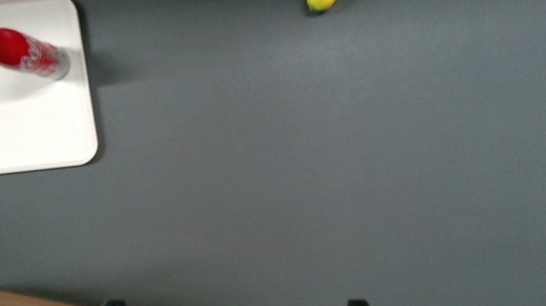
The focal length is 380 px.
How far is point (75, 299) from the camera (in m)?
0.621
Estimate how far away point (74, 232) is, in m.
0.606
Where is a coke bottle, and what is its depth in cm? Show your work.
Pixel: (11, 49)
Edge pixels: (2, 65), (16, 31)
Apparent size = sqrt((16 - 2)**2 + (65 - 31)**2) = 37 px
True size ~ 4.6 cm
Distance from the camera = focal length * true size / apparent size = 380 * 4.6 / 37 = 47.2 cm
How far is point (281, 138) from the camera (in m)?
0.593
